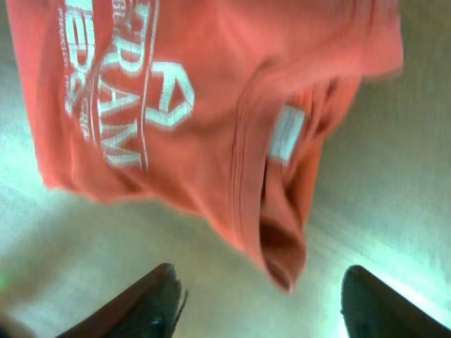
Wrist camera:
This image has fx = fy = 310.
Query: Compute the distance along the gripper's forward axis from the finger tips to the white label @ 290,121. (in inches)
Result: About 4.1 inches.
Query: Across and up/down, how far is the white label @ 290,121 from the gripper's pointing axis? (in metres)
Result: 0.018 metres right, then 0.021 metres up.
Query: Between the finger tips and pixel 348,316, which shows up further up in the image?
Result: The finger tips.
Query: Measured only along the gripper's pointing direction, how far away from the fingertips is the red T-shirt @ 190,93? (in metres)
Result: About 0.116 metres.
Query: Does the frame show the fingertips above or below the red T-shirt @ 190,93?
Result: Below.
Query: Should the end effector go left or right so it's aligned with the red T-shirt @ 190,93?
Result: Left.
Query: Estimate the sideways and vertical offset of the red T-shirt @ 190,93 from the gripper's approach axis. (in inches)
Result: 1.7 inches left, then 1.4 inches up.
